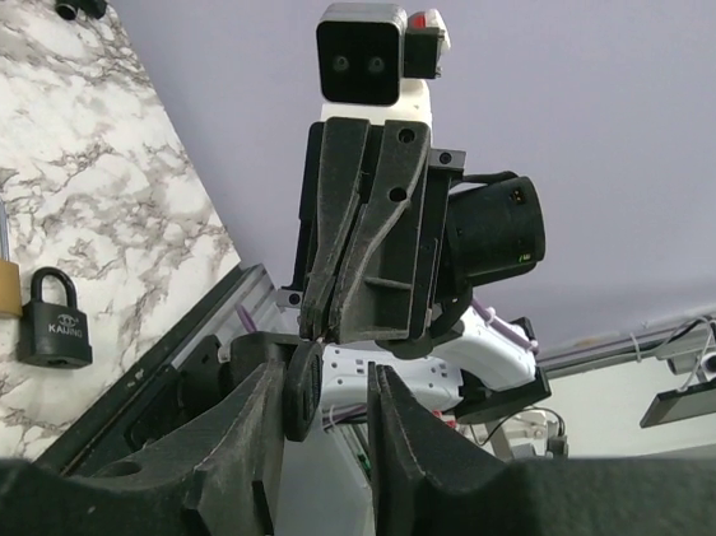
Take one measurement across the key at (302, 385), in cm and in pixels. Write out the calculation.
True size: about 2.8 cm
Edges: (299, 441), (305, 342)
Size in the image = sqrt((305 - 299)^2 + (441 - 342)^2) = 99 px
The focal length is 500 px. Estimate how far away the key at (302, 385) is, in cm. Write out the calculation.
Distance = focal length * true size / size in the image = 500 * 2.8 / 99 = 14.1 cm
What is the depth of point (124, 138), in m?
0.593
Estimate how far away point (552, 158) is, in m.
0.649
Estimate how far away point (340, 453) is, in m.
0.918
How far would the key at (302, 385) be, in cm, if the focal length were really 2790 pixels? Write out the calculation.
Distance = focal length * true size / size in the image = 2790 * 2.8 / 99 = 78.9 cm
